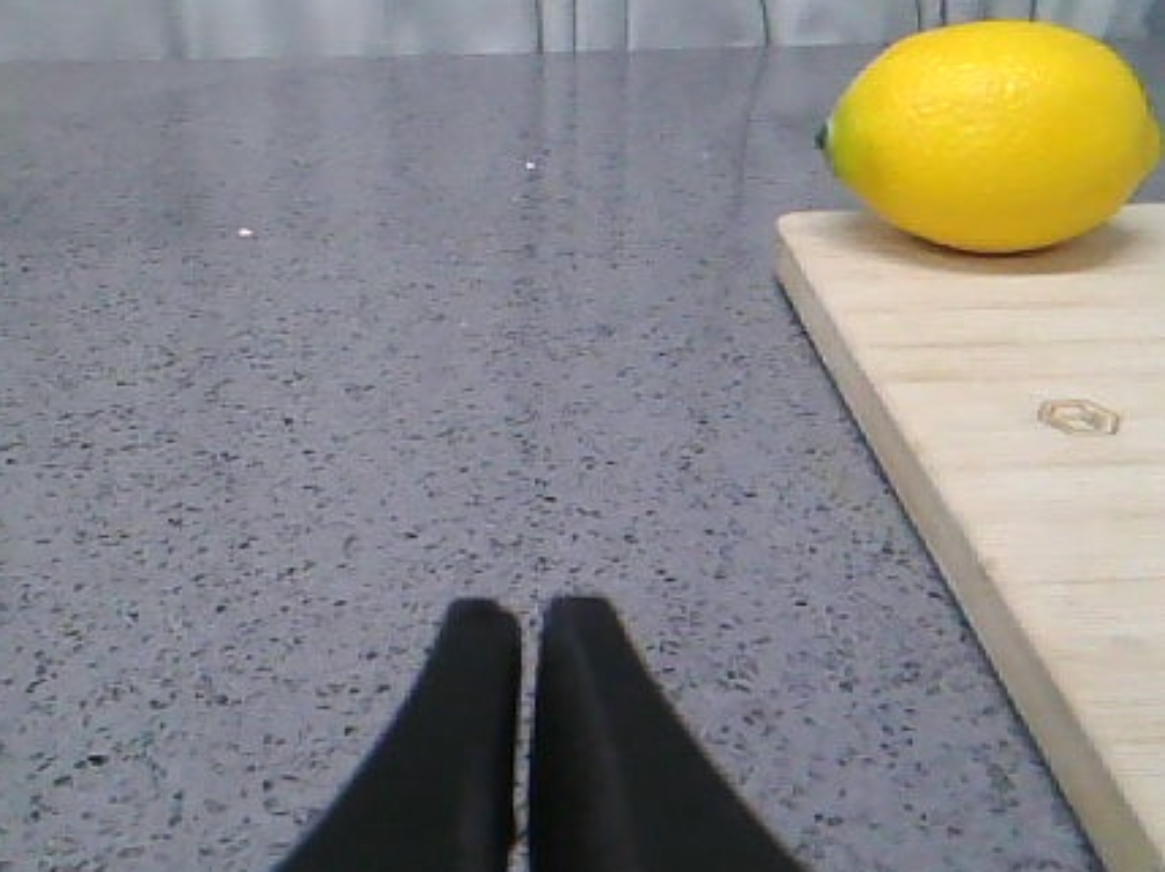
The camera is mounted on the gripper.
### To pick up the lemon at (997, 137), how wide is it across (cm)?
Approx. 6.2 cm.

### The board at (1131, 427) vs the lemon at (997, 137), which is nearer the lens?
The board.

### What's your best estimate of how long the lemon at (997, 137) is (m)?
Approx. 0.089 m.

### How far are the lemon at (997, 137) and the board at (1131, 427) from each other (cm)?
Approx. 9.3 cm.

